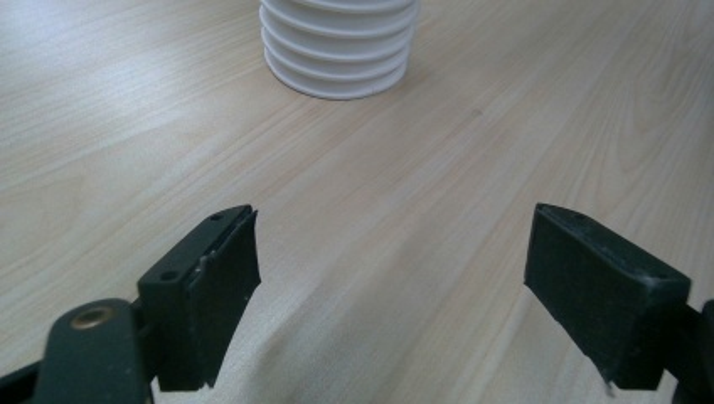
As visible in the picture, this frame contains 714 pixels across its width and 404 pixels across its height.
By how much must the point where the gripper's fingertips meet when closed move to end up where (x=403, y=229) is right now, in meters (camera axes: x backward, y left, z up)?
(-0.041, -0.009, -0.005)

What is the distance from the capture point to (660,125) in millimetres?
221

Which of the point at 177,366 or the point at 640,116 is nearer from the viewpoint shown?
the point at 177,366

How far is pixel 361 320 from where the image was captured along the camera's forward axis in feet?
0.422

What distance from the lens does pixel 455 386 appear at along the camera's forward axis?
0.119 metres

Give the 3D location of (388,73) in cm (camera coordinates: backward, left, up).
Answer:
(-20.1, -1.8, 7.1)

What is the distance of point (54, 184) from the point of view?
0.488 feet

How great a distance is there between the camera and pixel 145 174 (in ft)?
0.514

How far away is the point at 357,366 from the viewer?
0.119m

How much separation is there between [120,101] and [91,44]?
0.057m

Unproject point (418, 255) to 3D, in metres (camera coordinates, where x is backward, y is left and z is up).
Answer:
(-0.147, -0.025, -0.022)

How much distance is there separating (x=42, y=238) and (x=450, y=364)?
0.154m

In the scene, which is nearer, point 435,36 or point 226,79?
point 226,79

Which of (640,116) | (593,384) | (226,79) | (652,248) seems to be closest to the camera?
(593,384)

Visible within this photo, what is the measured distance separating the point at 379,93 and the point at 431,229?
0.303 ft

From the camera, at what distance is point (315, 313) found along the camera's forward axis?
0.421 feet

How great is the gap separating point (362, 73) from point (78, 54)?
0.518 feet

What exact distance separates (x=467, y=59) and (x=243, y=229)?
21.0cm

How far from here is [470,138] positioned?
0.632 ft

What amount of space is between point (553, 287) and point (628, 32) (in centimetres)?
32.0

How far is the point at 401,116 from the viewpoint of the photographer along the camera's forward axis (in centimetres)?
19.7

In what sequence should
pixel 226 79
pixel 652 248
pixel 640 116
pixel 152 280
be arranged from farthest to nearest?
1. pixel 640 116
2. pixel 226 79
3. pixel 652 248
4. pixel 152 280

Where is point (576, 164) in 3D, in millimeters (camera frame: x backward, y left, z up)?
(-191, -117, 20)

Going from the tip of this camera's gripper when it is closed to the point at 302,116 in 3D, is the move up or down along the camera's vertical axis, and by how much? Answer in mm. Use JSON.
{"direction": "up", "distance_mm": 50}

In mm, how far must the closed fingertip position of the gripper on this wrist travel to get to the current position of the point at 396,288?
37

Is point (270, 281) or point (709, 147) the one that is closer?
point (270, 281)

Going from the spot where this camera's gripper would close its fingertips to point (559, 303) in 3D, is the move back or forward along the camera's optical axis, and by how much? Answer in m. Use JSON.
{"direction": "back", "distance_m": 0.030}
